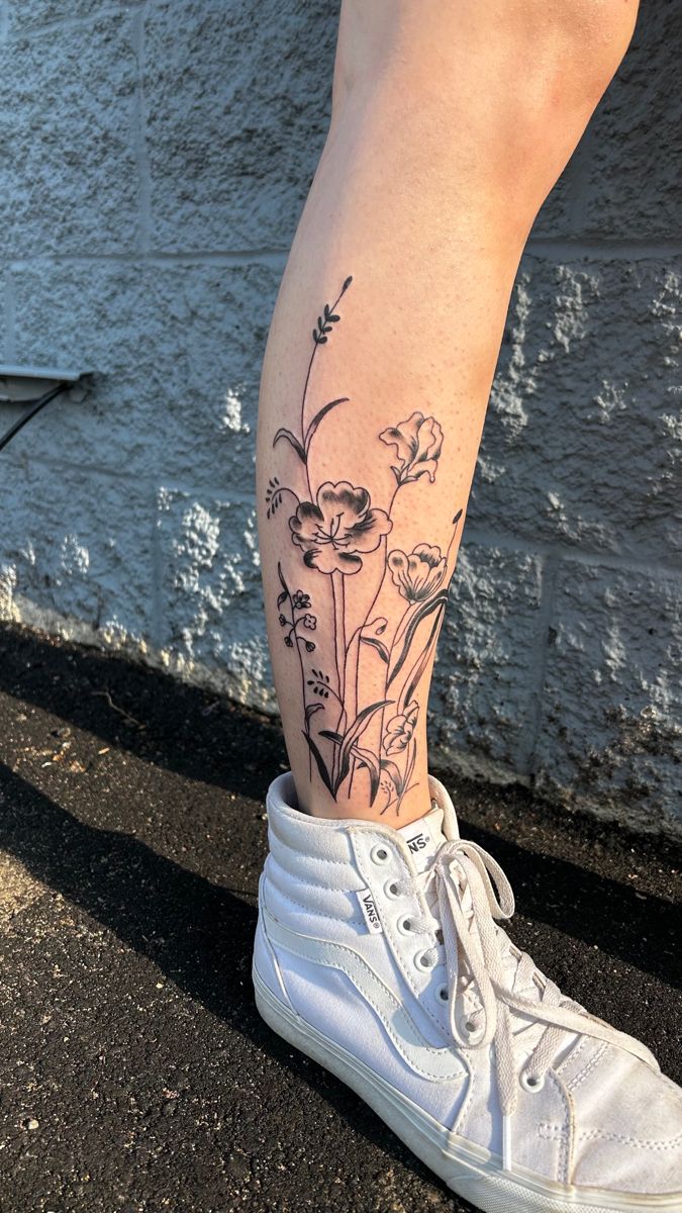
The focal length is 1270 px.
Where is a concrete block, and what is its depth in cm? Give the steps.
Position in the image: (615, 695)
Endpoints: (610, 569), (620, 819)
Span in the image = √((620 - 610)² + (819 - 569)²) = 250 px
Physical span ≈ 16.7 cm
Depth = focal length · physical span / span in the image = 1270 · 16.7 / 250 = 84.8 cm
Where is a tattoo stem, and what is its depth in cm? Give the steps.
Position in the image: (338, 644)
Endpoints: (336, 569), (336, 765)
Span in the image = 765 - 569 = 196 px
Physical span ≈ 9.1 cm
Depth = focal length · physical span / span in the image = 1270 · 9.1 / 196 = 59.0 cm
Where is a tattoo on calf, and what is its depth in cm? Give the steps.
Position in the image: (338, 558)
Endpoints: (346, 278), (372, 802)
Span in the image = √((372 - 346)² + (802 - 278)²) = 525 px
Physical span ≈ 24.7 cm
Depth = focal length · physical span / span in the image = 1270 · 24.7 / 525 = 59.8 cm
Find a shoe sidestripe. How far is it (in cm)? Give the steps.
Position in the image: (375, 997)
Endpoints: (264, 908), (463, 1078)
Span in the image = √((463 - 264)² + (1078 - 908)²) = 262 px
Physical span ≈ 12.1 cm
Depth = focal length · physical span / span in the image = 1270 · 12.1 / 262 = 58.7 cm
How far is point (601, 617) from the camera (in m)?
0.843
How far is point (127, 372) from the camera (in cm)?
106.6
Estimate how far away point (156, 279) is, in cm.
102.8
